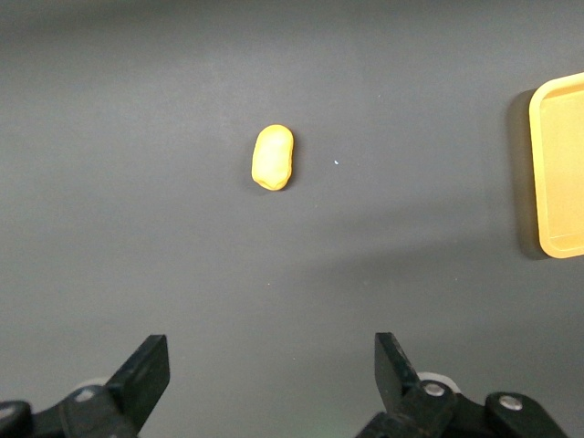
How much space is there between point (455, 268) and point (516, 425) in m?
0.527

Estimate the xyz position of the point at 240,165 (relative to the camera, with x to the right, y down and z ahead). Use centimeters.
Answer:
(-8.5, -8.9, 55.1)

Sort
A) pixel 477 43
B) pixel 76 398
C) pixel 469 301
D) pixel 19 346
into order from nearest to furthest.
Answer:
pixel 76 398, pixel 477 43, pixel 469 301, pixel 19 346

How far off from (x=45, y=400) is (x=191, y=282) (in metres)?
0.378

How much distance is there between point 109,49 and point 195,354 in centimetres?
51.0

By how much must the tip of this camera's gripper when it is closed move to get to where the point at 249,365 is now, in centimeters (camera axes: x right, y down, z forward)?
(-7.0, 19.1, 46.1)

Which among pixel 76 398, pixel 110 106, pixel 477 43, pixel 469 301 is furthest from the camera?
pixel 469 301

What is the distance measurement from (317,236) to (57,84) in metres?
0.461

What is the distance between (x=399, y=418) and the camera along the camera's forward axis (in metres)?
0.087

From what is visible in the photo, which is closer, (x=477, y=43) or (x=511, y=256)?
(x=477, y=43)

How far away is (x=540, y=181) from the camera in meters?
0.507

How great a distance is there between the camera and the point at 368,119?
52.8cm

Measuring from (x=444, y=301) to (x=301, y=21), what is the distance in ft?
1.608

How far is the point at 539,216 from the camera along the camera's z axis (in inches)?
20.45

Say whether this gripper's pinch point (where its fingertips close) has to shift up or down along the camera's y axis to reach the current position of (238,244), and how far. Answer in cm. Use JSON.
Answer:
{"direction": "up", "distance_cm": 2.8}

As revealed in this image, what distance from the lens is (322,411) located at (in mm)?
641

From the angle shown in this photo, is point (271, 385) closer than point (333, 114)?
No

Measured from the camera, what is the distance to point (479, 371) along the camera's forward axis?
0.614 m

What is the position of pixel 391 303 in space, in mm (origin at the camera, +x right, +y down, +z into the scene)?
(162, 135, 591)

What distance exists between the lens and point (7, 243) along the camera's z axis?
0.590 metres

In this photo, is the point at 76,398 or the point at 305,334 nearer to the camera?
the point at 76,398

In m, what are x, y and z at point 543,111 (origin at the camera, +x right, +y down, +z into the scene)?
(0.361, -0.162, 0.509)

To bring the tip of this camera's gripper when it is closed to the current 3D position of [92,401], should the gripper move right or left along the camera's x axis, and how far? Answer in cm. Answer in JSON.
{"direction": "left", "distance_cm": 4.8}

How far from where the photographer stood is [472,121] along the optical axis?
1.714 feet

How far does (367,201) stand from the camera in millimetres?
555

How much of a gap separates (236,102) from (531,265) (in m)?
0.534

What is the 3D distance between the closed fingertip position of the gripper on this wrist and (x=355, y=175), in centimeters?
42.0
